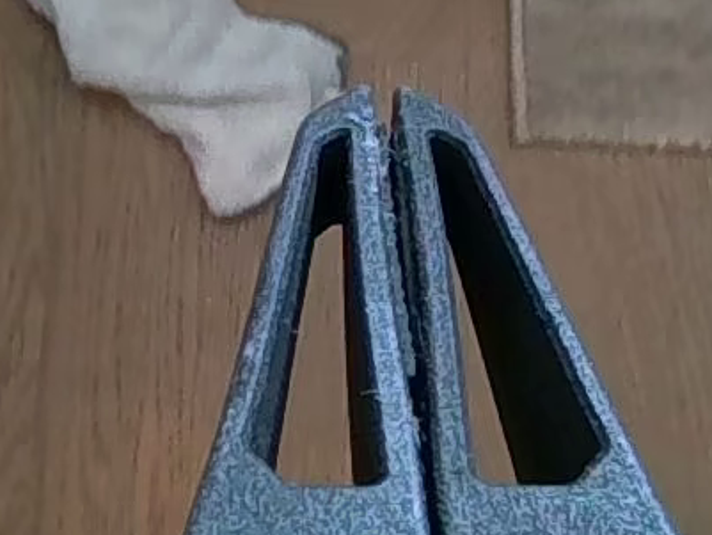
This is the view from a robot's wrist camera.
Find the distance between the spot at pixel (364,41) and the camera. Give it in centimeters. 73.6
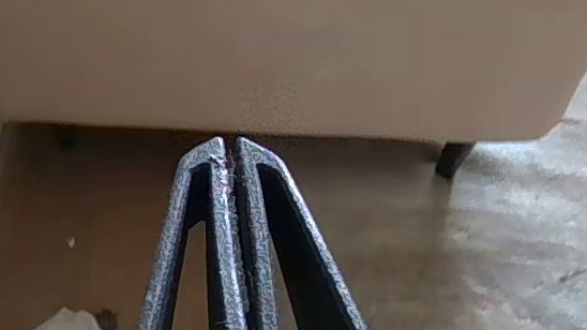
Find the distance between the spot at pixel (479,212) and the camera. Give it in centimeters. 120.8
